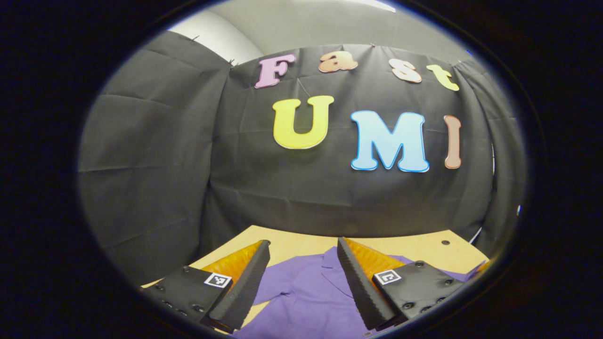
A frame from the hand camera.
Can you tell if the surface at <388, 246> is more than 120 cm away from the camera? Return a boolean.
false
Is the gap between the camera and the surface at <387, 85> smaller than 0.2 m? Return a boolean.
false
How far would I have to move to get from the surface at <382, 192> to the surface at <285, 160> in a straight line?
Measured in 3D, the distance from the surface at <382, 192> to the surface at <285, 160> is 54.6 cm.
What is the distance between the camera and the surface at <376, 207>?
The range from the camera to the surface at <376, 207> is 65.8 cm.
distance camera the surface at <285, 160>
The camera is separated from the surface at <285, 160> by 82.9 cm.
